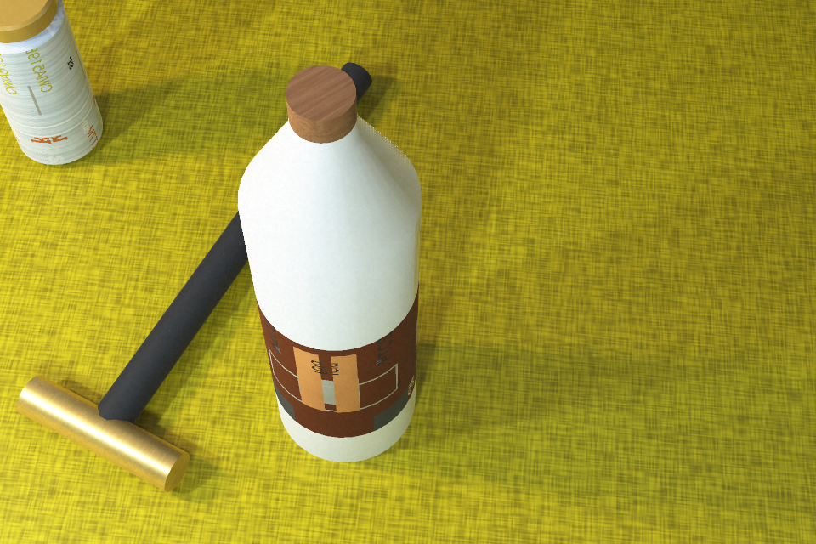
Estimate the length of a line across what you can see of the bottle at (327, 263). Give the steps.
Real size ≈ 8.3 cm
Endpoints: (249, 263), (418, 263)
Size in the image = 418 − 249 = 169 px
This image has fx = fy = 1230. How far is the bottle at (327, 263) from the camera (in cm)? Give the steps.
Distance = focal length × real size ÷ size in the image = 1230 × 8.3 ÷ 169 = 60.4 cm
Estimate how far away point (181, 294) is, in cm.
80.0
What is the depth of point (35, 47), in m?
0.771
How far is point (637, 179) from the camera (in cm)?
87.7
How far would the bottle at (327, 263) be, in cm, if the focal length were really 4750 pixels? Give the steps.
Distance = focal length × real size ÷ size in the image = 4750 × 8.3 ÷ 169 = 233.3 cm
